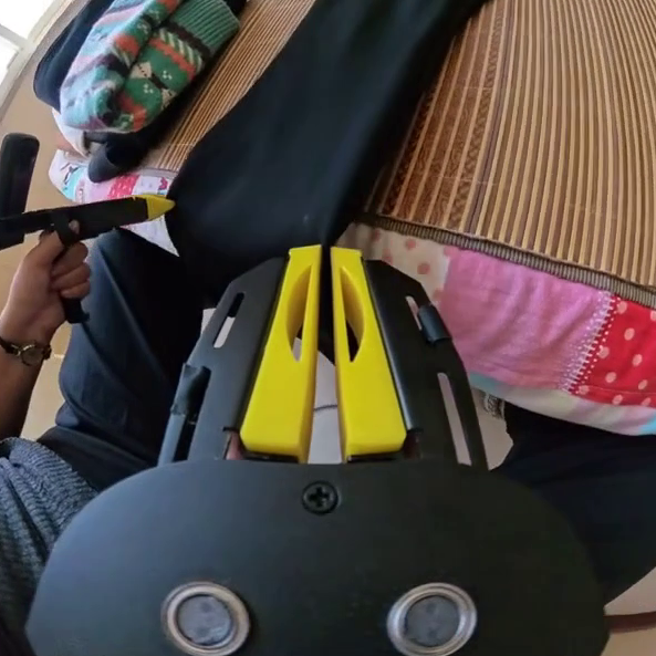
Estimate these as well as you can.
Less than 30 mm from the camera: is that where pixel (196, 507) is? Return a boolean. false
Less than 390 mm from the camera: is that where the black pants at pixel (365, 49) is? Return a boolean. true
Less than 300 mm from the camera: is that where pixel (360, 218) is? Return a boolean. true
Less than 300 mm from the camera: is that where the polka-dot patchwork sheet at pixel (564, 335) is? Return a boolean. true
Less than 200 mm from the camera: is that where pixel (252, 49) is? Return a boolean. false
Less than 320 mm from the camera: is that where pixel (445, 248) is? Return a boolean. true
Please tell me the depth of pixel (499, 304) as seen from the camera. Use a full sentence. The distance between the lens and pixel (499, 304) is 188 mm.
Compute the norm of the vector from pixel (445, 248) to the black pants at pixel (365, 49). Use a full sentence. The 3D distance between pixel (445, 248) and the black pants at pixel (365, 49) comes to 220 mm.
